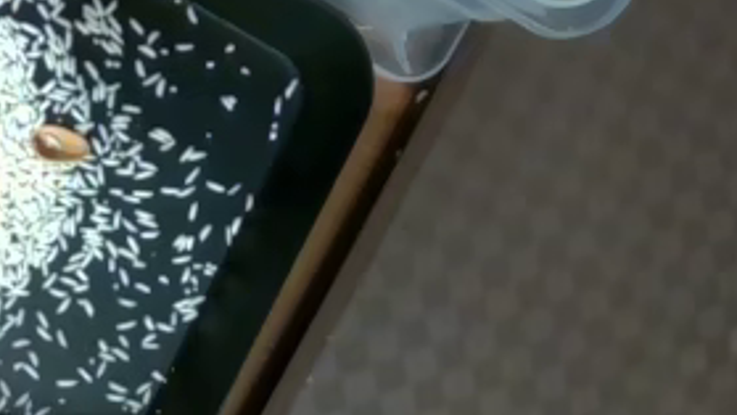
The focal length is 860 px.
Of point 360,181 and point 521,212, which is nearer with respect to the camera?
point 360,181

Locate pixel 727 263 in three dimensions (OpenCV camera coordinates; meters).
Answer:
(0.143, 0.023, 0.384)

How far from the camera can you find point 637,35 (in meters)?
0.36

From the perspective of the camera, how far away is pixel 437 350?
336mm

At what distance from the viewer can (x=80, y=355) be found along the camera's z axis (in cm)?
28.2

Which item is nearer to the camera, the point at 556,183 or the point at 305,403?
the point at 305,403

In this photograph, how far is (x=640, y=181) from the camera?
36.5 cm

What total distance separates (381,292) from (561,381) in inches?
3.39

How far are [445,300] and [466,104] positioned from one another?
0.07 m

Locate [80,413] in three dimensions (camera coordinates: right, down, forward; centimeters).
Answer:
(-9.9, 7.2, 28.3)

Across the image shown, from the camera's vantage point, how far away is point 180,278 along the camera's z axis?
295mm

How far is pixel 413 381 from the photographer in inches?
13.09

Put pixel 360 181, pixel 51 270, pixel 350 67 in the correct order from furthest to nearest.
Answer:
pixel 360 181
pixel 350 67
pixel 51 270

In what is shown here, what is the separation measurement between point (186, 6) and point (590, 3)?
0.13 metres

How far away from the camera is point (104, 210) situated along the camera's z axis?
0.928 feet

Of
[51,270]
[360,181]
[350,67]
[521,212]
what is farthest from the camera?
[521,212]

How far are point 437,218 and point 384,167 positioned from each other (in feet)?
0.09

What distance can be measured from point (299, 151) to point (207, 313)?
66 millimetres

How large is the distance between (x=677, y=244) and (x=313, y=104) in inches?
6.46

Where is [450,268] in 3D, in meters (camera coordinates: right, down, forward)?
(0.029, 0.023, 0.335)

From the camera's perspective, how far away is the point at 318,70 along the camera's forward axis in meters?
0.30

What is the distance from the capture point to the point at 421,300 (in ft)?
1.09

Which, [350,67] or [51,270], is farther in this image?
[350,67]
